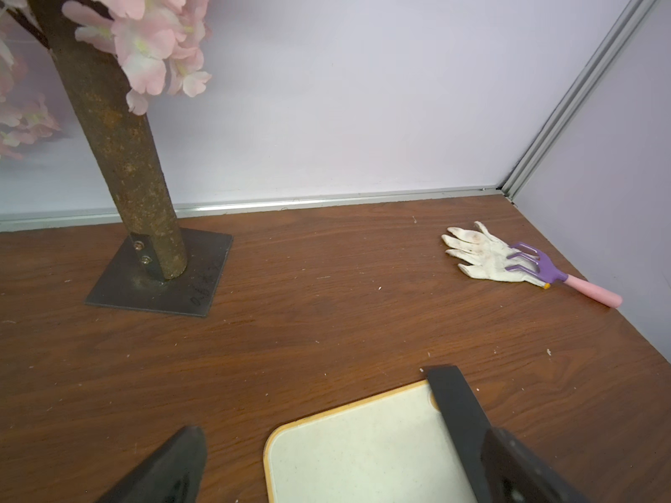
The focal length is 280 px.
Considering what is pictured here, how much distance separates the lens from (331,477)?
0.265 metres

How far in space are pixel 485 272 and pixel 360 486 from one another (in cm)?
36.7

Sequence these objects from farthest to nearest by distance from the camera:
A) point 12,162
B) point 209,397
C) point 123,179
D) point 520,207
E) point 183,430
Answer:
1. point 520,207
2. point 12,162
3. point 209,397
4. point 123,179
5. point 183,430

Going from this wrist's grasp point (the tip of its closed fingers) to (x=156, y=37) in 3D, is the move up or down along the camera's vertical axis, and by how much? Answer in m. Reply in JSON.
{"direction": "up", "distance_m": 0.175}

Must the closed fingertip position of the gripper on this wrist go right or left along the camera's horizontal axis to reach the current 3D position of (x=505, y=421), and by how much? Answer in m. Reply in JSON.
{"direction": "right", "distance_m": 0.206}

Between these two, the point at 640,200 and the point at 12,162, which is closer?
the point at 12,162

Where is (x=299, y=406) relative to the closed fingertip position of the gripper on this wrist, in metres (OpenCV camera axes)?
(-0.042, 0.105, 0.213)

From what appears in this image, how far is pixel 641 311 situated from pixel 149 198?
79.1 cm

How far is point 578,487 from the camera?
0.966 feet

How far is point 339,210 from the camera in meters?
0.535

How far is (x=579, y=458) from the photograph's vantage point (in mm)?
314

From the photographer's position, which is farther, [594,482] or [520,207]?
[520,207]

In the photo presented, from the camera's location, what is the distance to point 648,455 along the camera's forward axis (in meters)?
0.329

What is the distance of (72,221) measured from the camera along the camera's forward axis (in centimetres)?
42.3

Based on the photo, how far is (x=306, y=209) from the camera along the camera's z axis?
0.522 meters

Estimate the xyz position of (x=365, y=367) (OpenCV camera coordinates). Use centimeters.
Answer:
(3.8, 13.7, 34.5)

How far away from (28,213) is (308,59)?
44.2cm

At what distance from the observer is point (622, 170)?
51.6cm

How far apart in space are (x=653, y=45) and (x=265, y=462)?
0.817 metres

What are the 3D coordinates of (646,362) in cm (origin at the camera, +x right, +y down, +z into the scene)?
(49.0, 16.3, 42.3)

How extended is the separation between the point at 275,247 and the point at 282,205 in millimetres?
99

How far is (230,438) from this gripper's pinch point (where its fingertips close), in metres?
0.244

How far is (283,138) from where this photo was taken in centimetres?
46.3

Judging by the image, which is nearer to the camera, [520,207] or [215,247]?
[215,247]

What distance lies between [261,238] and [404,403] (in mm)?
305

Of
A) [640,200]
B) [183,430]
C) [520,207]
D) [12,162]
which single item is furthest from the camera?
[520,207]

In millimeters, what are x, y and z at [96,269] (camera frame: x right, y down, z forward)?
(-315, 23, 379)
